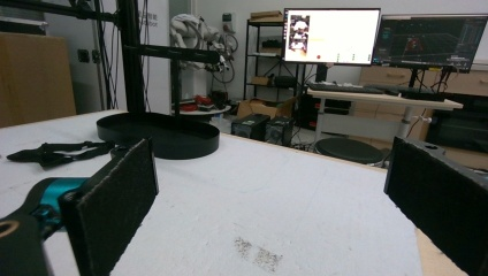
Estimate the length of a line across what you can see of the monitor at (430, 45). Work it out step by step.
Actual size ≈ 29.6 cm
Opposite edges: (430, 15), (430, 66)
Apparent size = 66 − 15 = 51 px
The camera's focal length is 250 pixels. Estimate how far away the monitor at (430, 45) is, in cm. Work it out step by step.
Depth = focal length × actual size / apparent size = 250 × 29.6 / 51 = 145.1 cm
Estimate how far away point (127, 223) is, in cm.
7.3
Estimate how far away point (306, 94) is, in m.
2.910
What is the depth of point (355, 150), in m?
1.224
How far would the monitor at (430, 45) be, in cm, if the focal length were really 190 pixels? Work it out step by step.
Depth = focal length × actual size / apparent size = 190 × 29.6 / 51 = 110.3 cm
